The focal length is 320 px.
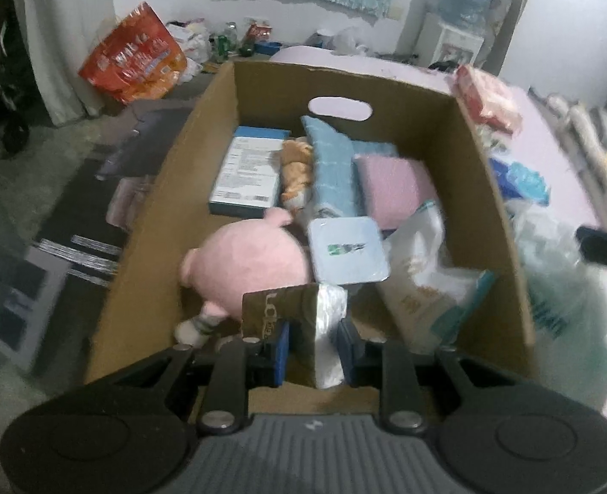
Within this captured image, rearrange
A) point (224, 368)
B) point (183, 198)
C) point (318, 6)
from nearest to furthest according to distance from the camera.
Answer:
point (224, 368) → point (183, 198) → point (318, 6)

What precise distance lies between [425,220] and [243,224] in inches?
6.07

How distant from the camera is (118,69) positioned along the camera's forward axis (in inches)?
39.97

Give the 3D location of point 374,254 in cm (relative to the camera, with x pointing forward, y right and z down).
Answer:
(25.7, 5.8, 0.6)

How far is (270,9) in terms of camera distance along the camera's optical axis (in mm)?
1379

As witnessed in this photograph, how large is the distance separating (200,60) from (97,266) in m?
1.429

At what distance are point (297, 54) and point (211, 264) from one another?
56.1 centimetres

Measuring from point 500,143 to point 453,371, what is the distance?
20.23 inches

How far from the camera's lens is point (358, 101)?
1.188ft

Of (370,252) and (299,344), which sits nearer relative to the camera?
(299,344)

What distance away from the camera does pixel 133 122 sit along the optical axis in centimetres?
49.6

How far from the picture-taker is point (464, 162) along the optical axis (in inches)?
11.85

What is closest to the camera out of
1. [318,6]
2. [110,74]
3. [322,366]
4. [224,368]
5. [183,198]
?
[224,368]

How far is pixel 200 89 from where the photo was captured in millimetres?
1272

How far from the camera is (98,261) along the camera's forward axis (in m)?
0.351

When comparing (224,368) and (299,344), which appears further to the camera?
(299,344)

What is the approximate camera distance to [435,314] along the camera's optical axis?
0.246m

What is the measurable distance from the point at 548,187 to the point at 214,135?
1.762 feet

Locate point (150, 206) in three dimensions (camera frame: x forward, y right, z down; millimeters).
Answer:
(207, -109, -29)

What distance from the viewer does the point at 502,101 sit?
18.87 inches

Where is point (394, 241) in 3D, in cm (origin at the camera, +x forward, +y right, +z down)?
(27.0, 7.9, -0.5)

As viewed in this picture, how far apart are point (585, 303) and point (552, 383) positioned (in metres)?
0.079
